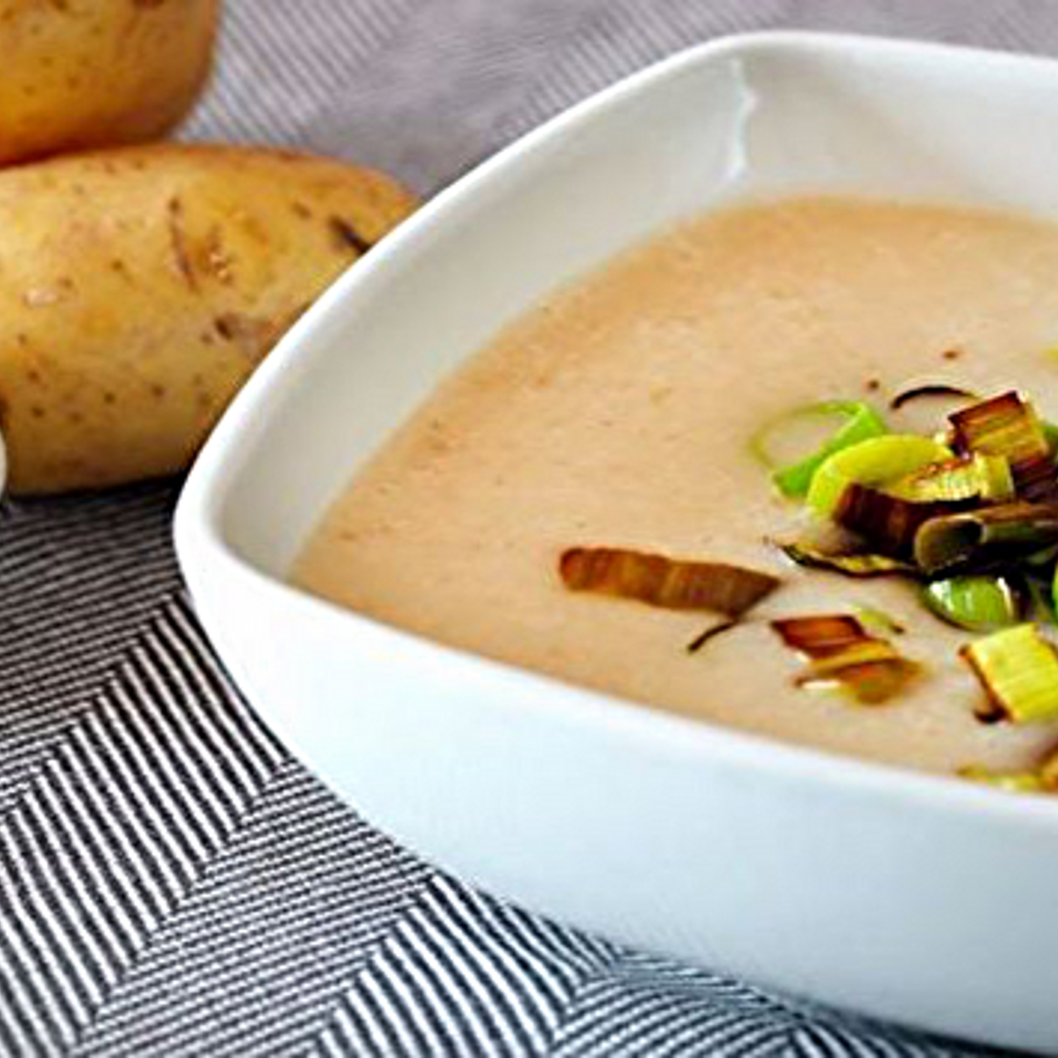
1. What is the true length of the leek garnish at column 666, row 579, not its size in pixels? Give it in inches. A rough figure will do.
1 inch.
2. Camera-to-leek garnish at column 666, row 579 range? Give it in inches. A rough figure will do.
21 inches.
